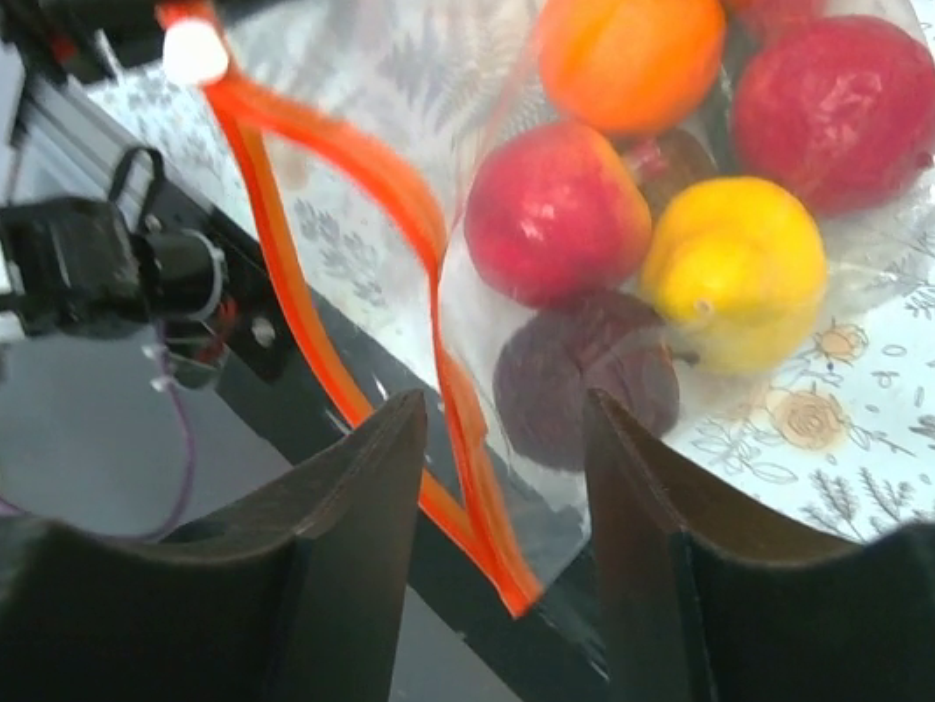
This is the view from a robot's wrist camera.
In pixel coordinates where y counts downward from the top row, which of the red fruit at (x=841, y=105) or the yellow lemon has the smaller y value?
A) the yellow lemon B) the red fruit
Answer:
B)
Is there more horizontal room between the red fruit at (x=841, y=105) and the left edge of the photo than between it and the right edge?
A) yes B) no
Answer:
A)
